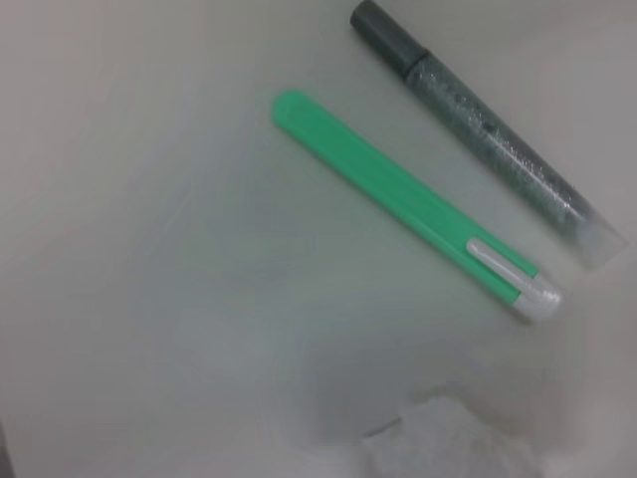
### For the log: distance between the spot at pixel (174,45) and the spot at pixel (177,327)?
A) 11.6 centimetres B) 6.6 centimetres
A

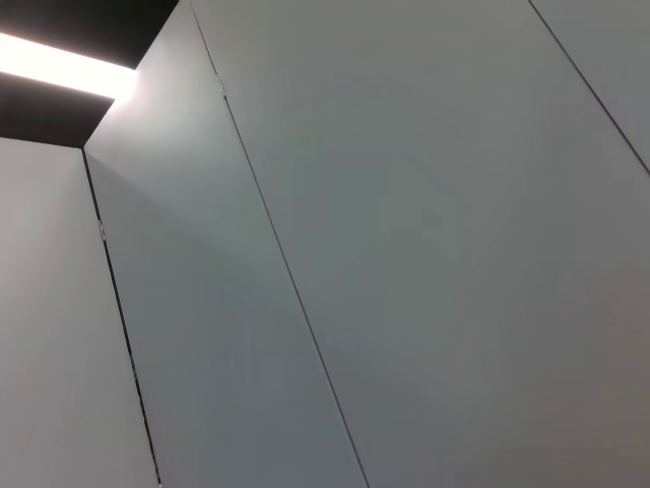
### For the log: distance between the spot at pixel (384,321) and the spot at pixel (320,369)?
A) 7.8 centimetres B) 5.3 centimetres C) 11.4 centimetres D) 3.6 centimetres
C

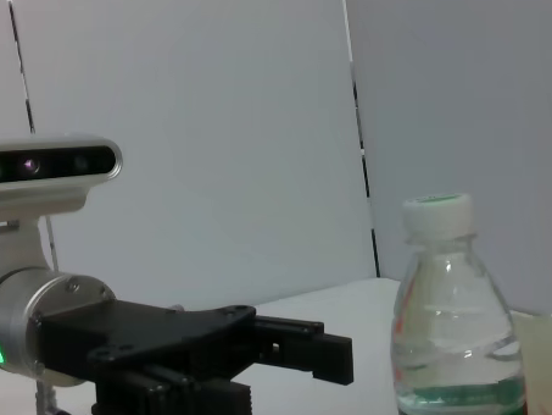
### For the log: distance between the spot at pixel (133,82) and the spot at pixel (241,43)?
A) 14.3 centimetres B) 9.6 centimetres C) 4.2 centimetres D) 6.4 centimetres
A

